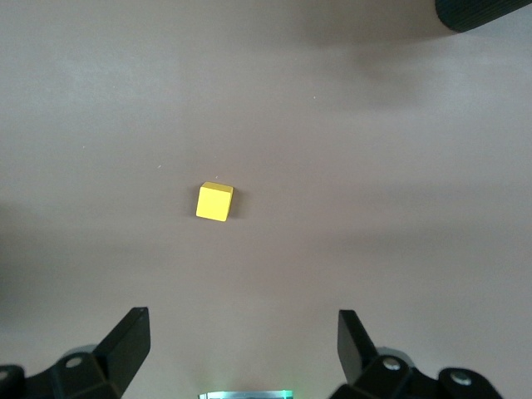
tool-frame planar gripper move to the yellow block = left 7 cm / up 3 cm
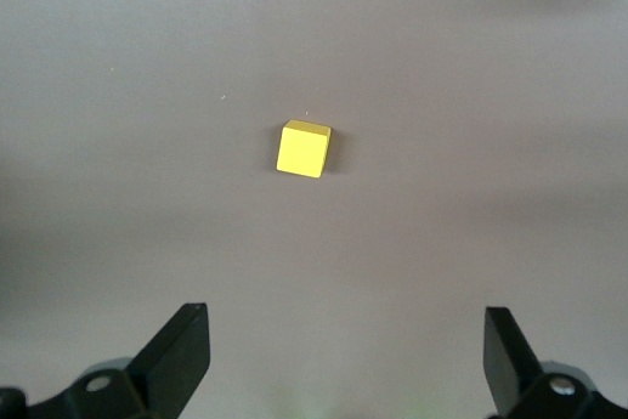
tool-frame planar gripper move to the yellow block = left 7 cm / up 2 cm
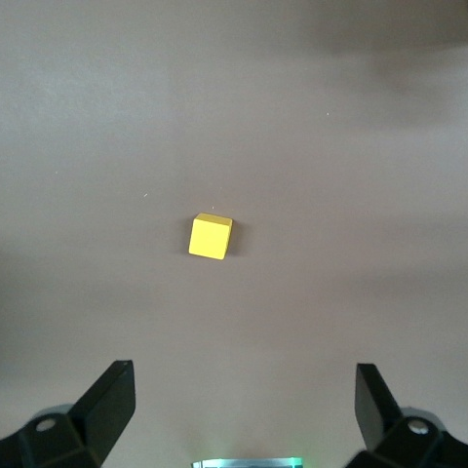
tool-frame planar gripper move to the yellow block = left 7 cm / up 3 cm
